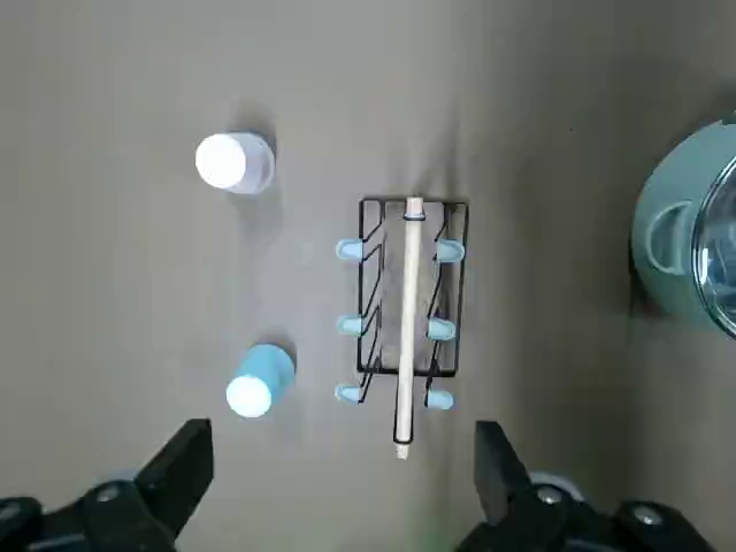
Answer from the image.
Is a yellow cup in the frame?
No
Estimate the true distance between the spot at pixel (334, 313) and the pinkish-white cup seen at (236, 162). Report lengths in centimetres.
22.6
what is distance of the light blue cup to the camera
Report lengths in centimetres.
52.9
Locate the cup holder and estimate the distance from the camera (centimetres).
(408, 299), 39.9cm
